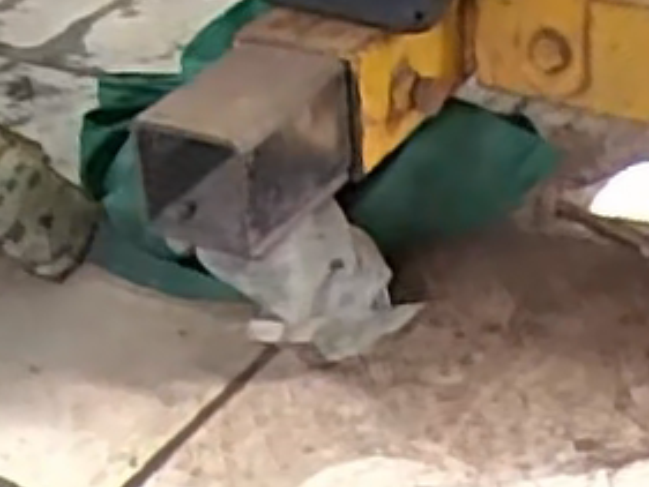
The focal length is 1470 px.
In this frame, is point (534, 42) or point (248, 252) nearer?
point (248, 252)

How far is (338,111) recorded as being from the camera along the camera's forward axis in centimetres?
72.7

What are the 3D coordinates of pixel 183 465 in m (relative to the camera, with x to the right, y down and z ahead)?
(-0.068, 0.107, 0.716)

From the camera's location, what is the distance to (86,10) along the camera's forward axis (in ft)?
4.025

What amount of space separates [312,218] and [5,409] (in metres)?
0.187

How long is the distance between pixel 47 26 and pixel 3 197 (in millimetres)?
465

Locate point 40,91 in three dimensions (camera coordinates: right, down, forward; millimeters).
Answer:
(-213, -114, 1092)

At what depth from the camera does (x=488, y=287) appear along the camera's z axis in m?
0.830

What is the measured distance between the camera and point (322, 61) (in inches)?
27.98

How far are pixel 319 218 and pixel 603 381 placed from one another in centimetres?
16.6

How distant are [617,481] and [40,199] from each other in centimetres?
33.5

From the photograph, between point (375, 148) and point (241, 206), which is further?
point (375, 148)

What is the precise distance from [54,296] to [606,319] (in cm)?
30.8

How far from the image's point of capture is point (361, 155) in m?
0.757

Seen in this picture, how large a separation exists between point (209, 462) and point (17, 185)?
0.186m

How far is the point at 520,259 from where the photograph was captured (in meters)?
0.851

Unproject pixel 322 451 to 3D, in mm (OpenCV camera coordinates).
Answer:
(-1, 100, 721)

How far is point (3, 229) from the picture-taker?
787 millimetres

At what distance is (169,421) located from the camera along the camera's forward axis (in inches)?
29.33

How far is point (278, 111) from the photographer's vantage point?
677 millimetres

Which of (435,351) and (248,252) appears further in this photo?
(435,351)
